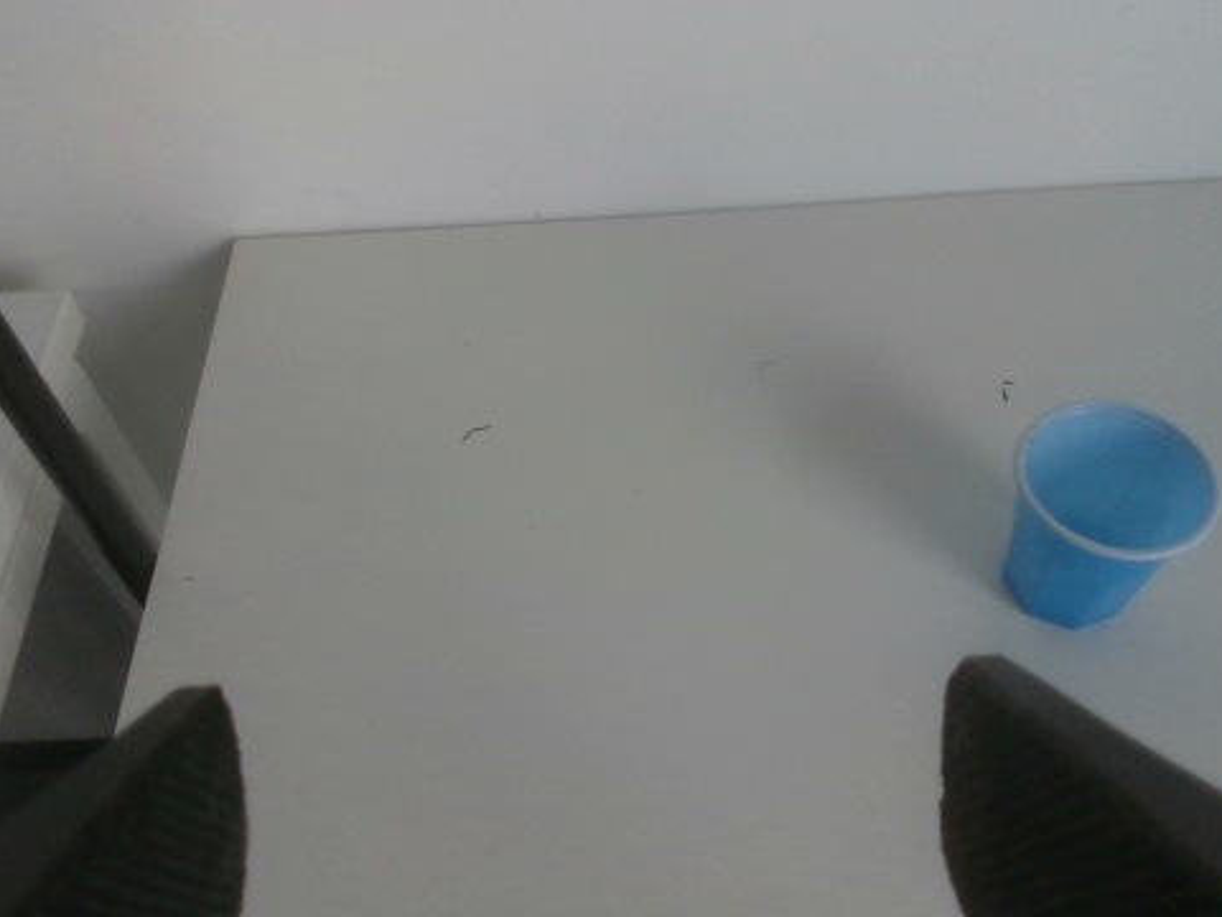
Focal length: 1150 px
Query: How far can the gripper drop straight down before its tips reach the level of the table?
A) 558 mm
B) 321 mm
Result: B
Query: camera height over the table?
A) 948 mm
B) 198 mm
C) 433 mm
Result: C
